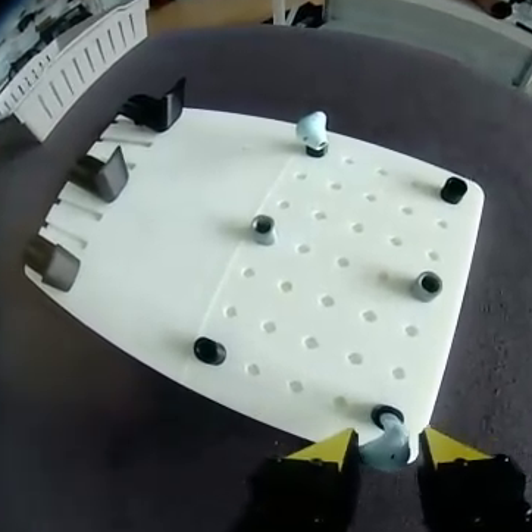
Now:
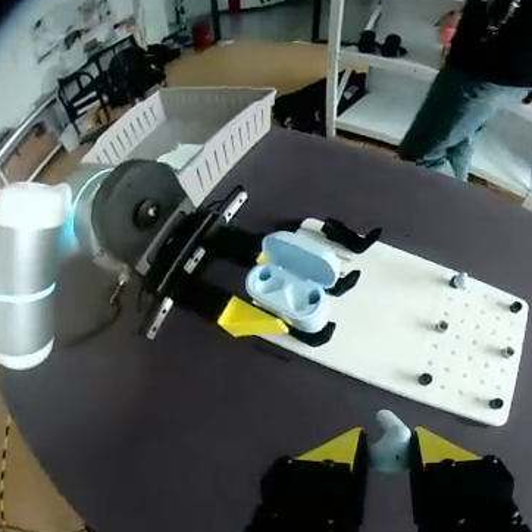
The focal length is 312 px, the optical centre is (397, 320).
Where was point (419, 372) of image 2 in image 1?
[209, 335]
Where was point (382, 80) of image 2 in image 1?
[343, 8]
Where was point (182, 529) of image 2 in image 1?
out of view
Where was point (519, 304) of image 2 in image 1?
[460, 186]
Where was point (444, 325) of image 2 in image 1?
[269, 226]
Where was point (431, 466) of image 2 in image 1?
on the gripper
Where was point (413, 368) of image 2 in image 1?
[199, 325]
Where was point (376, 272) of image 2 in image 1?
[181, 154]
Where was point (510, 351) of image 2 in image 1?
[432, 284]
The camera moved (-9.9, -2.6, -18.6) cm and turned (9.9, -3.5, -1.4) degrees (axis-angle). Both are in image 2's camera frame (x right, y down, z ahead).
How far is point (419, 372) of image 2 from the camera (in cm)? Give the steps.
Same point in image 1: (209, 335)
Lens distortion: too large to triangulate
Depth ≈ 31.0 cm
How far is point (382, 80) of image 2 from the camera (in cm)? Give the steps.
Same point in image 1: (343, 8)
Lens distortion: too large to triangulate
Depth ≈ 151.3 cm
